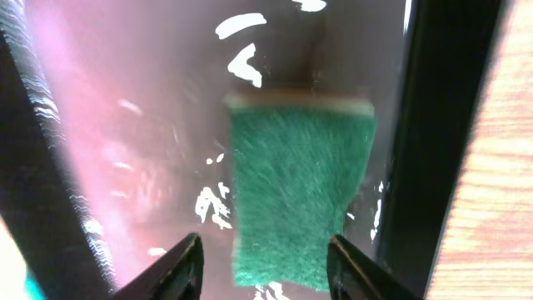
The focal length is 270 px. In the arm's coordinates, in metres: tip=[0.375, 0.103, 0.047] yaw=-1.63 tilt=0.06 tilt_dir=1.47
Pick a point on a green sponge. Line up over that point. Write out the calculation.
Green sponge: pixel (302, 145)
Where the gripper would land: (269, 190)
Gap right in the image ~ 0.015 m
Gap up in the image ~ 0.022 m
Image right, in the arm's axes = (cos(yaw), sin(yaw)) = (cos(-1.63), sin(-1.63)) = (-0.059, -0.998)
Image up, in the arm's axes = (-sin(yaw), cos(yaw)) = (0.998, -0.059)
Move = gap right * image right + gap up * image up = 0.015 * (-0.059, -0.998) + 0.022 * (0.998, -0.059) = (0.021, -0.016) m
Target = tip + move = (0.375, 0.103) + (0.021, -0.016) = (0.396, 0.087) m
Distance to move = sqrt(0.021**2 + (-0.016)**2) = 0.026 m
Lined up before the move (within 0.02 m)? 0.026 >= 0.02, so no
